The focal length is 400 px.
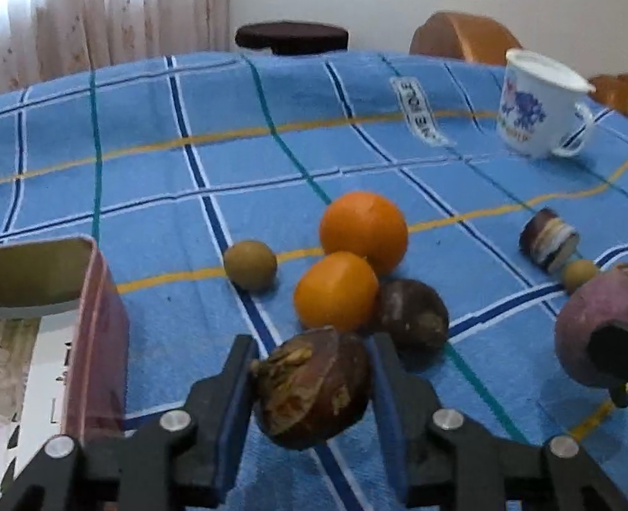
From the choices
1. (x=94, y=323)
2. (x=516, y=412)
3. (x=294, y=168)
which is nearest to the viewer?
(x=94, y=323)

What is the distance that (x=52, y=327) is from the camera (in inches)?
6.48

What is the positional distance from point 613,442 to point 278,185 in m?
0.264

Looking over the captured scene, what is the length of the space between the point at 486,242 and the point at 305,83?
22.3cm

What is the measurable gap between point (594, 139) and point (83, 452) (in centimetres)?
51.6

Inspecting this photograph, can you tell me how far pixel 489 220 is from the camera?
0.857 feet

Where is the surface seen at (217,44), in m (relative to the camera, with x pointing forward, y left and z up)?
(2.058, 0.577, 1.259)

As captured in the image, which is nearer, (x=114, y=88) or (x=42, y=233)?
(x=42, y=233)

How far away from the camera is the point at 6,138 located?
0.267 m

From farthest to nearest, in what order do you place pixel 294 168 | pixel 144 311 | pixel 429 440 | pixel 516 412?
pixel 294 168 → pixel 144 311 → pixel 516 412 → pixel 429 440

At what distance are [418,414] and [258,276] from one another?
0.125 metres

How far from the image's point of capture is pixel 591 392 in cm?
15.3

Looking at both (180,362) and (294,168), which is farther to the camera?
(294,168)

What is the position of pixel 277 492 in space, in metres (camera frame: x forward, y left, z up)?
(0.124, 0.013, -0.086)

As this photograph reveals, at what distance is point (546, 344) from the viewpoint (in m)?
0.178

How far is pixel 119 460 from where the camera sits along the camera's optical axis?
0.067 meters

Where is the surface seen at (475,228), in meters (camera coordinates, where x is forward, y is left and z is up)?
(0.253, -0.111, 0.018)

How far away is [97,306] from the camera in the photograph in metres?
0.135

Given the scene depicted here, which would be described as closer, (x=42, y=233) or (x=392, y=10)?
(x=42, y=233)

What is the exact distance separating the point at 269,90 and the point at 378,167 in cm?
12.8

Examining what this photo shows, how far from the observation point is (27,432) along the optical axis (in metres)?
0.122

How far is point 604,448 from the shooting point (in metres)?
0.129

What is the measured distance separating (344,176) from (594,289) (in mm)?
205
